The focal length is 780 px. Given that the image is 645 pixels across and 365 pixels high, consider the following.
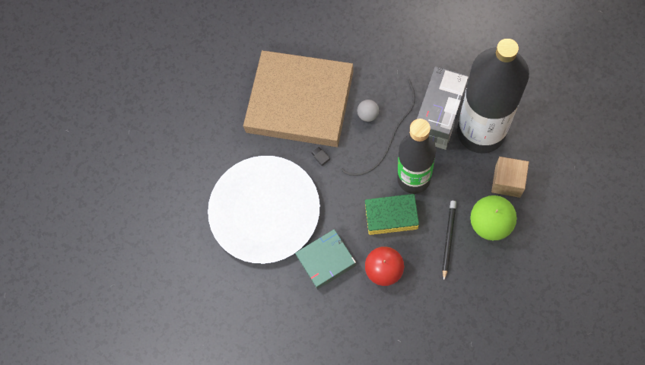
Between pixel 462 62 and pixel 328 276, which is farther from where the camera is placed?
pixel 462 62

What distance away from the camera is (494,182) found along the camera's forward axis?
4.408ft

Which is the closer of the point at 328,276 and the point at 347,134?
the point at 328,276

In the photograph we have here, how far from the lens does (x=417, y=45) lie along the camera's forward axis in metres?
1.481

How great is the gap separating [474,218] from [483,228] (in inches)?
0.93

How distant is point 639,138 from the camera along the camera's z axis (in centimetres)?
139.0

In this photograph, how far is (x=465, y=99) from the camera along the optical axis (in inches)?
50.60

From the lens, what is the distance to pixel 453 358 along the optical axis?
129.1 cm

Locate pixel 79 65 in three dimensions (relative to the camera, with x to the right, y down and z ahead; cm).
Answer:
(-47.3, -22.7, 151.9)

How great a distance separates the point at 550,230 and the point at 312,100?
477mm

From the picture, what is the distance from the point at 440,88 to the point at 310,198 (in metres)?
0.298

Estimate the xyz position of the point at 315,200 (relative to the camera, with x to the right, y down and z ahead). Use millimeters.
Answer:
(-13, 31, 1376)

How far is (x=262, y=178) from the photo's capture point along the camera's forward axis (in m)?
1.410

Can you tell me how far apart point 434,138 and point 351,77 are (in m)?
0.199

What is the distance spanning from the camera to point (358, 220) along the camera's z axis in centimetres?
137.9

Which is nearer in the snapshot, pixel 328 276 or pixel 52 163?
pixel 328 276

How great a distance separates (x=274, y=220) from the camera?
54.54 inches
